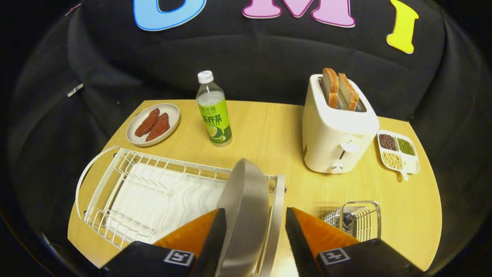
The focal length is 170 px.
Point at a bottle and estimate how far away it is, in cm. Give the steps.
Pixel: (213, 108)
Edges: (200, 111), (226, 104)
Apparent size = √((226 - 200)² + (111 - 104)²) = 27 px
Physical size ≈ 5.5 cm
Distance from the camera = focal length · physical size / apparent size = 170 · 5.5 / 27 = 34.6 cm
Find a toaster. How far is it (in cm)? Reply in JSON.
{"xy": [337, 129], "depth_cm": 25.3}
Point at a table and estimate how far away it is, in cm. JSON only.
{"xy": [274, 132], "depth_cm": 45.9}
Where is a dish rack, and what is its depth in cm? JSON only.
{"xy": [149, 195], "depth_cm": 30.9}
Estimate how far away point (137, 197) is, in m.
0.301
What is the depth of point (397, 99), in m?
0.549
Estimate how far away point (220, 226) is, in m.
0.115
